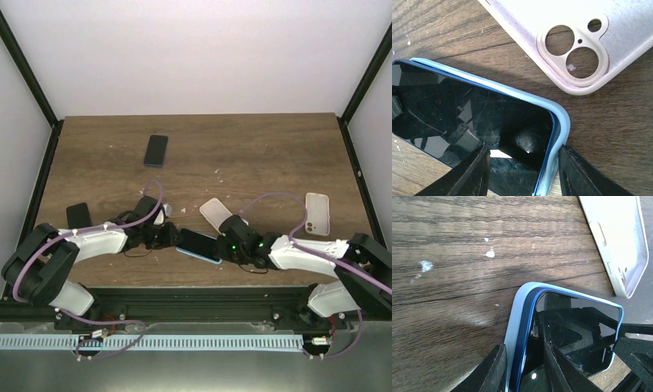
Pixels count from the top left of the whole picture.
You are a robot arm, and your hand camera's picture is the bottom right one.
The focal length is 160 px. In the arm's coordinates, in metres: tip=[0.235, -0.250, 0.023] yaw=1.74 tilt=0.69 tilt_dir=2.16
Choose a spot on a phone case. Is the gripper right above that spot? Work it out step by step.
Phone case: at (513, 334)
Where the gripper would land: (525, 353)
Error right in the image ≈ -0.003 m
Error up in the image ≈ 0.010 m
Image right, in the arm's axes = (cos(yaw), sin(yaw)) = (cos(1.74), sin(1.74)) = (-0.168, 0.986)
Image up, in the arm's axes = (-sin(yaw), cos(yaw)) = (-0.986, -0.168)
Move = error right × image right + error up × image up = -0.003 × (-0.168, 0.986) + 0.010 × (-0.986, -0.168) = (-0.009, -0.005) m
Target = tip + move = (0.235, -0.250) + (-0.009, -0.005) = (0.226, -0.255) m
Length of the move = √((-0.009)² + (-0.005)²) = 0.010 m
Lined up (within 0.02 m)? 0.010 < 0.02, so yes
